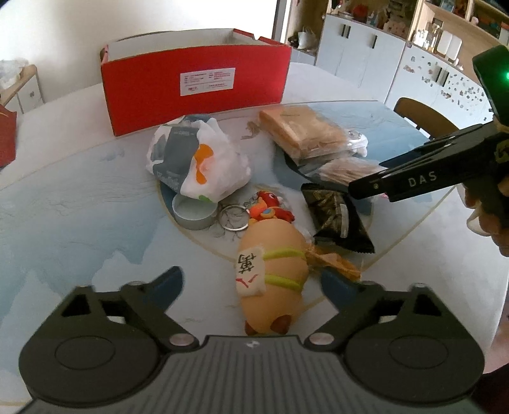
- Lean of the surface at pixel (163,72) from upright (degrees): 3
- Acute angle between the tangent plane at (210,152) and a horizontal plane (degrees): 33
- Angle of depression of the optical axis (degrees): 49
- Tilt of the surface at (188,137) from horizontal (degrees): 46
